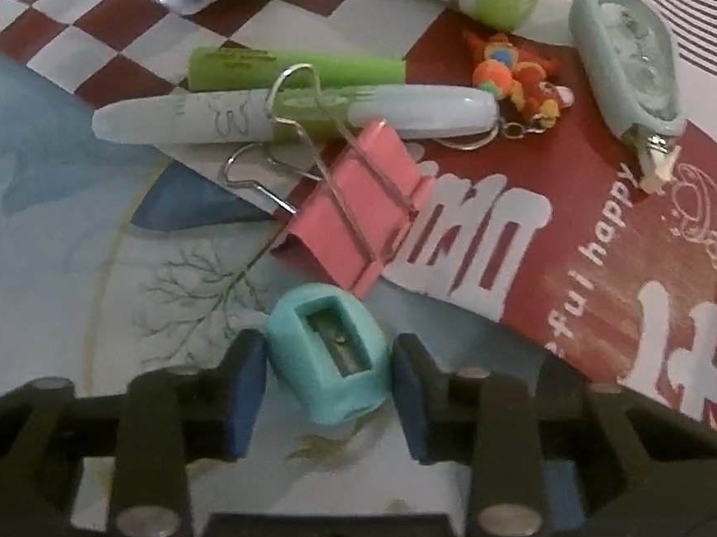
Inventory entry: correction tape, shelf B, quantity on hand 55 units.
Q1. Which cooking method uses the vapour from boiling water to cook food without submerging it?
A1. Steaming

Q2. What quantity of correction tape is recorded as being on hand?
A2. The recorded quantity on hand is 55 units.

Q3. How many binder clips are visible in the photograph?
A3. One binder clip

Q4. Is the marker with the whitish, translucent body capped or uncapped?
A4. Capped

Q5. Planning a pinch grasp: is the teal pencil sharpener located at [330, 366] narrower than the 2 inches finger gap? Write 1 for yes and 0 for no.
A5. 1

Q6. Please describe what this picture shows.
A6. A gripper holds a small teal object above a patterned surface on which stationery items and a colourful beaded charm are lying.

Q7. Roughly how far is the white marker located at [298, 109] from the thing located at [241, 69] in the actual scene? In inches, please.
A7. 1.3 inches

